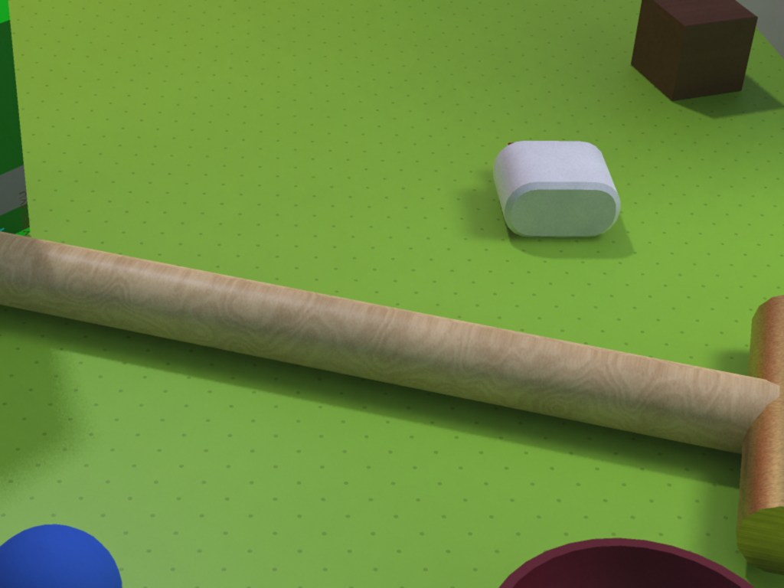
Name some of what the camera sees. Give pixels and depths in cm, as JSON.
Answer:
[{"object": "block", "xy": [694, 46], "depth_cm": 66.5}]

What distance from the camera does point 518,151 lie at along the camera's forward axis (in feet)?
1.914

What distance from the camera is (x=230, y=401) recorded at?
1.598 feet

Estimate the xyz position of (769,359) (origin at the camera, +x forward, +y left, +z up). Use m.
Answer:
(0.484, -0.123, -0.021)

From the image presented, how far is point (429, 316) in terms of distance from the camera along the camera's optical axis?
1.610ft

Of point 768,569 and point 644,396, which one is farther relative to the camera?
point 644,396

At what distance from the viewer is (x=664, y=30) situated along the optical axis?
0.674 meters

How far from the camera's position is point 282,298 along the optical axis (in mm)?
492

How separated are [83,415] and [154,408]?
2.2 cm

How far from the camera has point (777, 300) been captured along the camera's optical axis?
511 mm

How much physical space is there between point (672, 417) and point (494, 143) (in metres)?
0.203

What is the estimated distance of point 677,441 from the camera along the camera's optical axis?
18.87 inches

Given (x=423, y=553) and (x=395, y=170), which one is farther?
(x=395, y=170)

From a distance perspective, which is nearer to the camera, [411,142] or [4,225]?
[4,225]

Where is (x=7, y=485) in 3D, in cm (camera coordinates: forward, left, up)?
(44.8, 11.6, -5.8)

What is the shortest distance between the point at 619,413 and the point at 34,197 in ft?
0.820

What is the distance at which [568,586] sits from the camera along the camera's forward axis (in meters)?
0.405

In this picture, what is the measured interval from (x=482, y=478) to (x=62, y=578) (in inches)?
5.69
